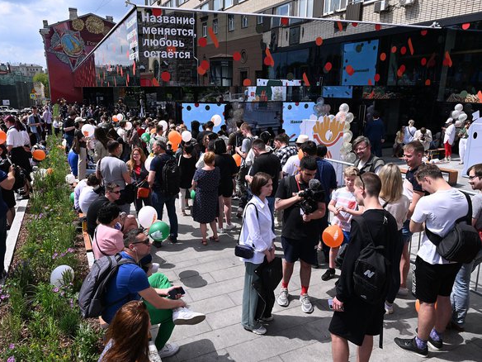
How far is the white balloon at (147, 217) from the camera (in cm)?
499.6
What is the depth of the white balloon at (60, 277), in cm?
419.9
